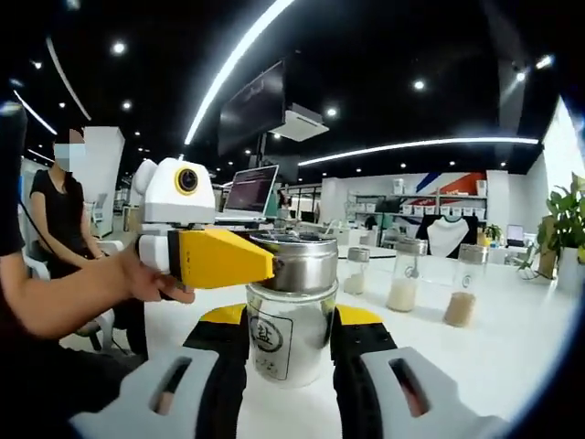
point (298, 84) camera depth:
250.5cm.
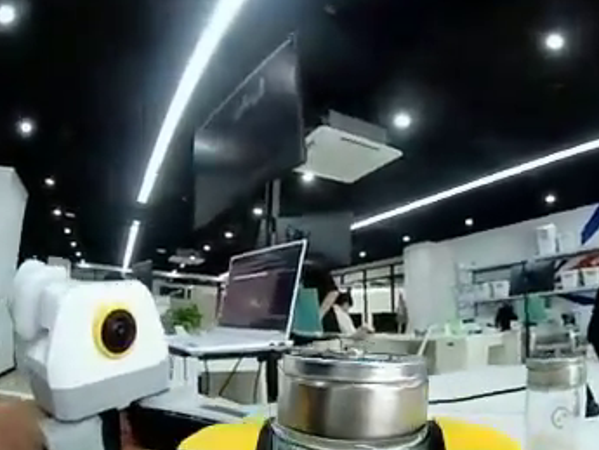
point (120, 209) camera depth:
567.8cm.
